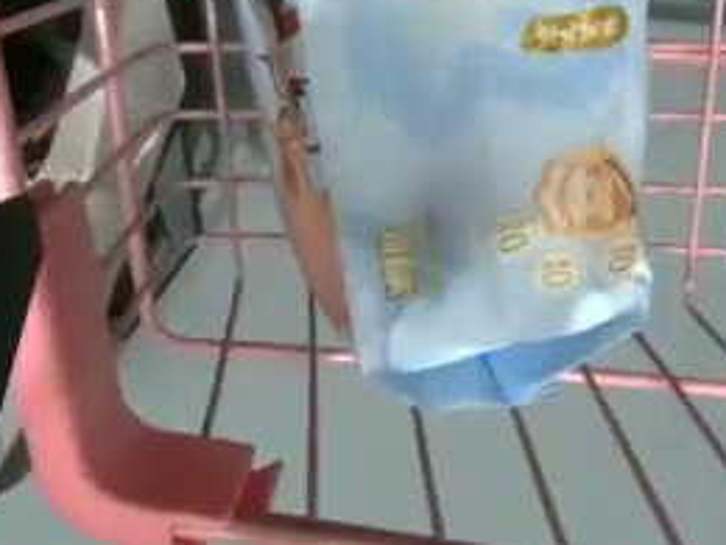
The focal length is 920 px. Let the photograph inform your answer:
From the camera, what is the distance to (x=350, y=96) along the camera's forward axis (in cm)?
17.2

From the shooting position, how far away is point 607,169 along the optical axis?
0.604 feet

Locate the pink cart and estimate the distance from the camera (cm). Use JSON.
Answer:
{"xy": [110, 429], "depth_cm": 20.6}

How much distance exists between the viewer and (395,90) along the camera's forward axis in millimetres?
172

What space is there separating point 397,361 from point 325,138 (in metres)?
0.052

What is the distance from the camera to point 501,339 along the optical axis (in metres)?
0.201

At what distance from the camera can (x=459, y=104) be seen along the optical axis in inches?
6.84

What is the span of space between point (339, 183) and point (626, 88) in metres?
0.058

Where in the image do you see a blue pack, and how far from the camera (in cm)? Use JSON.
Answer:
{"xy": [459, 9], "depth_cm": 16.7}

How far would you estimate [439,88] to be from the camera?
0.172 metres

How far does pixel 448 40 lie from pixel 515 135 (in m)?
0.023

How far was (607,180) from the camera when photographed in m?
0.185

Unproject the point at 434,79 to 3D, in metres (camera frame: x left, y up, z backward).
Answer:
(-0.013, 0.036, -0.171)

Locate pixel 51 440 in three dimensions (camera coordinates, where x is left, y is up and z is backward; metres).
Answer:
(0.067, -0.036, -0.193)

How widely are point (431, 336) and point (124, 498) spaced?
76 millimetres

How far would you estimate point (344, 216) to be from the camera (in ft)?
0.594
